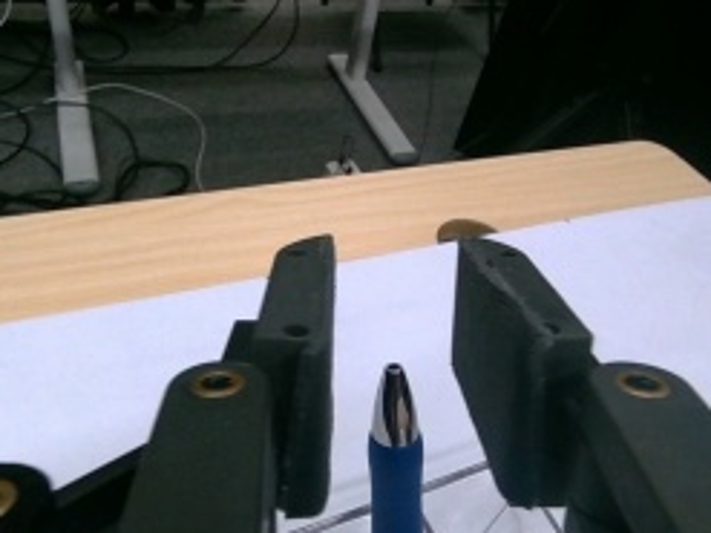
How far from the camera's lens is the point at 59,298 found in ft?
1.049

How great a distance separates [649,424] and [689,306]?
1.123 ft

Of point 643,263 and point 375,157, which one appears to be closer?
point 643,263

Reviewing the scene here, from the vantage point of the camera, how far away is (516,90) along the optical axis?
1.316m

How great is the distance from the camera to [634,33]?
1.230 meters

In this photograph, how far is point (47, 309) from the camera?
1.029ft

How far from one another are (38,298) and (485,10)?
2.340 m

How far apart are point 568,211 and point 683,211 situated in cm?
7.8

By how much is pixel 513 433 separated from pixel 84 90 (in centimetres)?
166.4

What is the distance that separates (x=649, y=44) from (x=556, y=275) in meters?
1.062

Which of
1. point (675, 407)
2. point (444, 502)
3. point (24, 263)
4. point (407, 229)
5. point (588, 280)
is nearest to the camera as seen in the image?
point (675, 407)

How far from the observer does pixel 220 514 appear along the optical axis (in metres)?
0.052

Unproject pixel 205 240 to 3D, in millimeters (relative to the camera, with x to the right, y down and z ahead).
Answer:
(-87, -15, 366)

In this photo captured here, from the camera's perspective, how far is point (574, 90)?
1.303m

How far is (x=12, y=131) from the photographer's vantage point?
1442 millimetres

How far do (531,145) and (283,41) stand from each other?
911 mm

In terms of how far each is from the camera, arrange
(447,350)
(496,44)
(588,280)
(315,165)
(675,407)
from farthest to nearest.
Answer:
1. (315,165)
2. (496,44)
3. (588,280)
4. (447,350)
5. (675,407)

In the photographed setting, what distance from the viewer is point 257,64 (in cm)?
180.8

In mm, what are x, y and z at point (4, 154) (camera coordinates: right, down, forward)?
(-775, -247, 1379)

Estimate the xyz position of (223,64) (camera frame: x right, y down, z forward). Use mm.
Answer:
(-373, -567, 1775)

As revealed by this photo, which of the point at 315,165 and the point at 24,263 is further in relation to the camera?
the point at 315,165

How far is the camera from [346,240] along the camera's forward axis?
1.268ft
